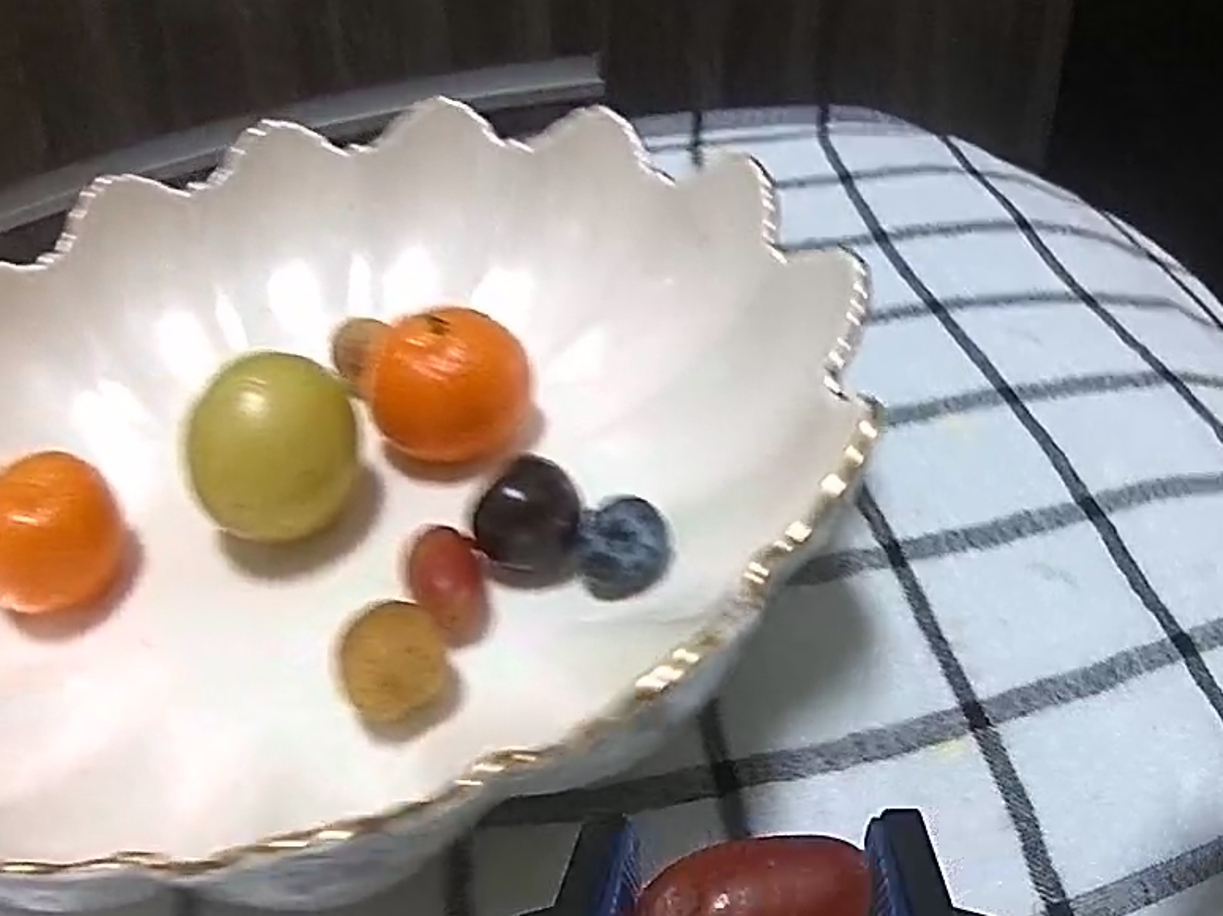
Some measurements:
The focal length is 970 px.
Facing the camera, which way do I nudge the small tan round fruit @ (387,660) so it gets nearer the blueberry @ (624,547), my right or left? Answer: left
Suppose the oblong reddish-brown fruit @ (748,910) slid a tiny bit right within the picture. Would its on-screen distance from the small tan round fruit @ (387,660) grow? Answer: yes
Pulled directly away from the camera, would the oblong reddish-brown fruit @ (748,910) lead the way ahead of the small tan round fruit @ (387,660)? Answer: no
